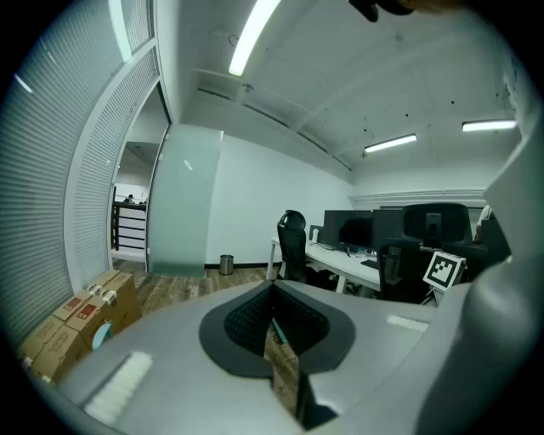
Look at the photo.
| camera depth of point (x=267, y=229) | 253.0 centimetres |
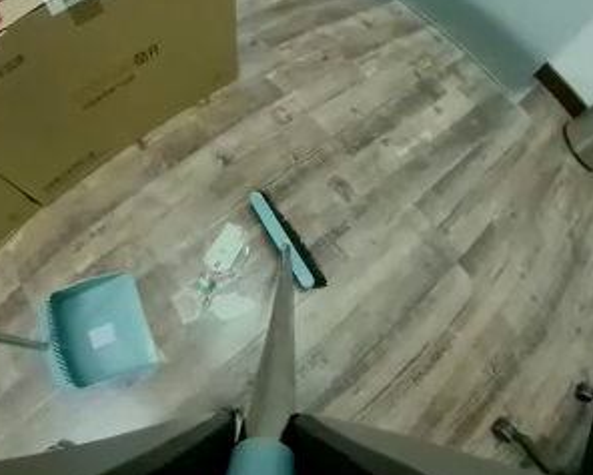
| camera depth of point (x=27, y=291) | 59.4 centimetres |
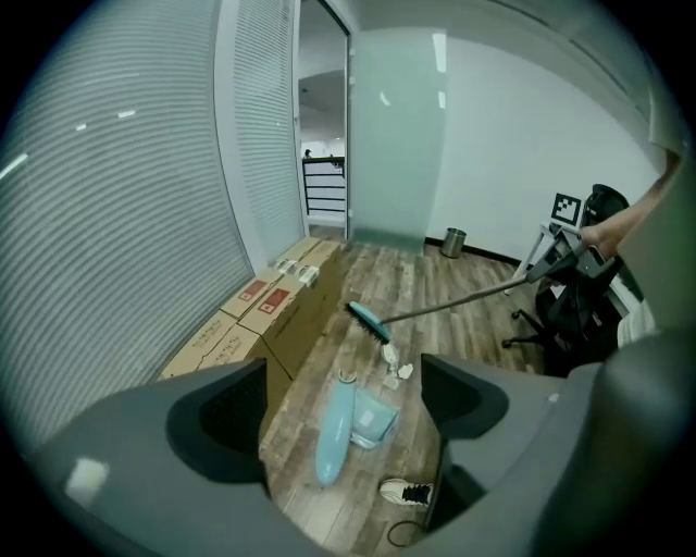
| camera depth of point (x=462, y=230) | 167.0 centimetres |
